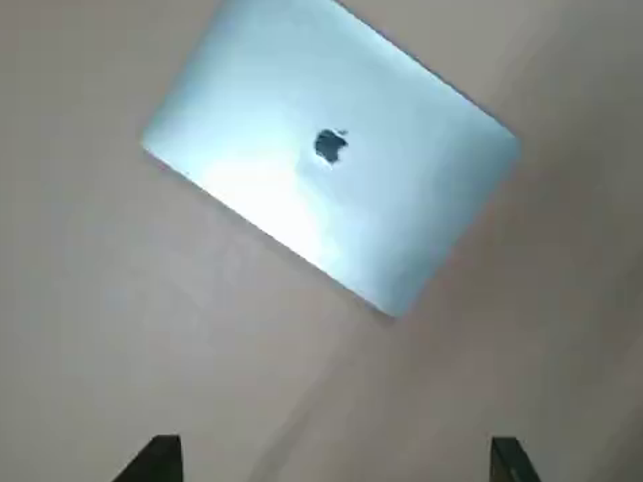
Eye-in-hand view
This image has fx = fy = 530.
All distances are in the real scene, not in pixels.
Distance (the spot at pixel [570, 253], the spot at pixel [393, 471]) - 28.9 cm.
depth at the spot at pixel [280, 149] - 50.4 cm.
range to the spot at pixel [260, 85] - 50.0 cm.
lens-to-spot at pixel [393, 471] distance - 53.2 cm.
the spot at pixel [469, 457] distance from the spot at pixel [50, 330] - 44.6 cm.
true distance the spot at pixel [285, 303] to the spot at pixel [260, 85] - 20.7 cm.
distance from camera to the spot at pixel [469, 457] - 52.5 cm.
